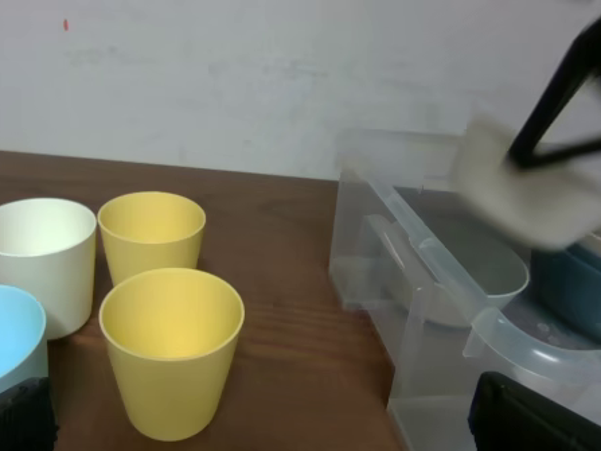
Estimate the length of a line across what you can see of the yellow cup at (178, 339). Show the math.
True size ≈ 9.8 cm
Edge pixels: (158, 269), (204, 426)
Size in the image = √((204 − 158)² + (426 − 269)²) = 164 px
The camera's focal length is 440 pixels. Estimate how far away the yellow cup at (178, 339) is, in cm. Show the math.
Distance = focal length × true size ÷ size in the image = 440 × 9.8 ÷ 164 = 26.3 cm
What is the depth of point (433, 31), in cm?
51.6
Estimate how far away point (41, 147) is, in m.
0.584
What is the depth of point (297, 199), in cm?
55.6
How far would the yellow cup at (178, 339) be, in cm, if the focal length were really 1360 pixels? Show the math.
Distance = focal length × true size ÷ size in the image = 1360 × 9.8 ÷ 164 = 81.3 cm
